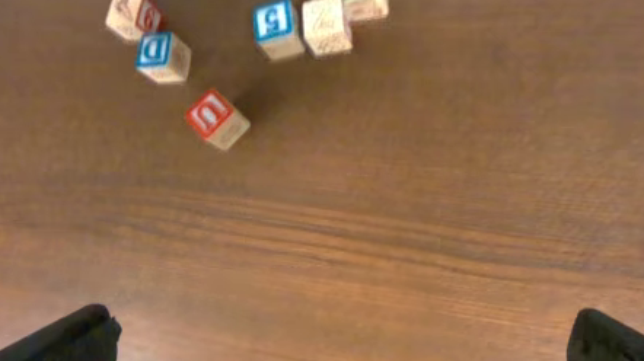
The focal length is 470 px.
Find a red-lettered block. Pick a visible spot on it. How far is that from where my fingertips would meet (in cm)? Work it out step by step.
Where the fingertips would meet: pixel (338, 331), depth ≈ 9.5 cm
Red-lettered block: pixel (216, 118), depth ≈ 34.7 cm
Forward = object depth − fingertip depth = 34.7 − 9.5 = 25.2 cm
Right of the fingertips ≈ -9.0 cm
Down from the fingertips ≈ -6.4 cm
Distance = √(forward² + right² + down²) = √(25.2² + (-9.0)² + (-6.4)²) = 27.5 cm
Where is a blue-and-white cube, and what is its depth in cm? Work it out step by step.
Location: (163, 57)
Edges: (137, 58), (190, 58)
Span in the image = 190 − 137 = 53 px
True span ≈ 4.1 cm
Depth = focal length × true span ÷ span in the image = 470 × 4.1 ÷ 53 = 36.4 cm
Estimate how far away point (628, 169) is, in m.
0.297
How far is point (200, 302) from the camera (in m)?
0.346
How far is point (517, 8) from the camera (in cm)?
34.3
